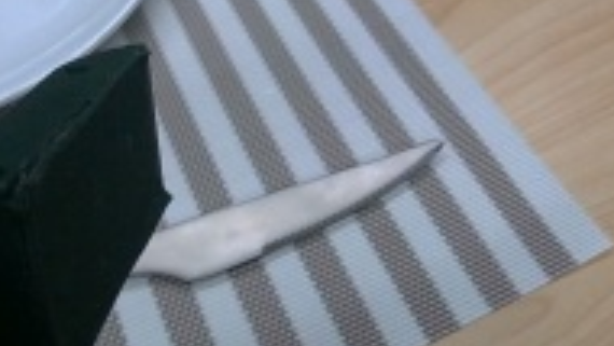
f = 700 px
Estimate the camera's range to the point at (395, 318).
21.5cm
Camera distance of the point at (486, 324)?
21.4cm
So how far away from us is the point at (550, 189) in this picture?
24.0cm
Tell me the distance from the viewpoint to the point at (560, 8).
29.4cm
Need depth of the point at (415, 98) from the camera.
26.4cm
